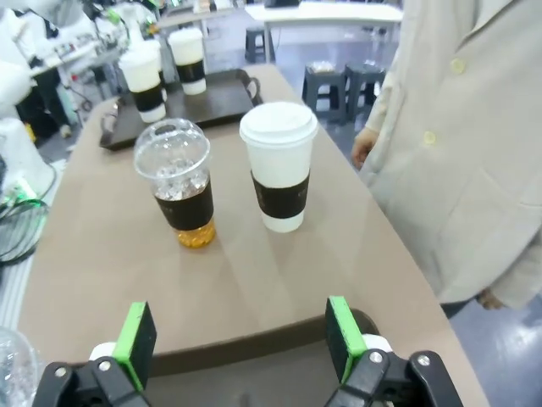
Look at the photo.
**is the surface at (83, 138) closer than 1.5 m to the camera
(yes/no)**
Yes

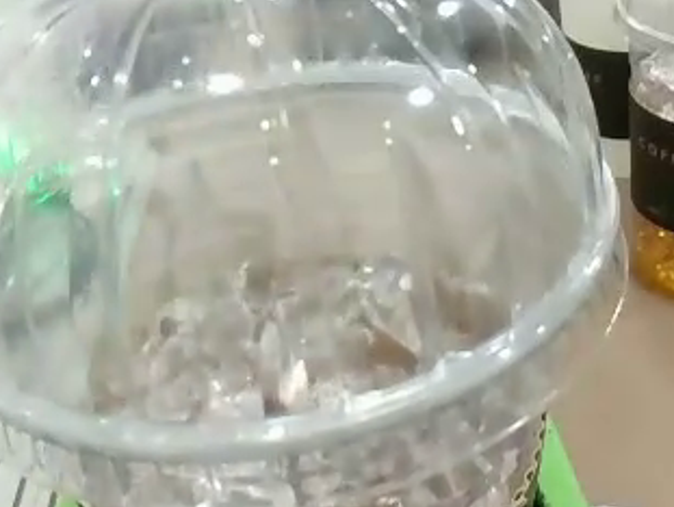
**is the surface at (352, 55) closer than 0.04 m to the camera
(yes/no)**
No

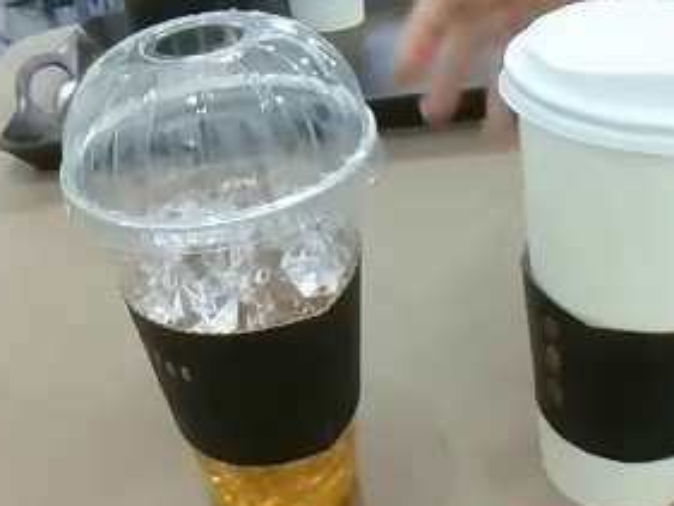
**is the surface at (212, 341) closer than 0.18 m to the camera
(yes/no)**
No

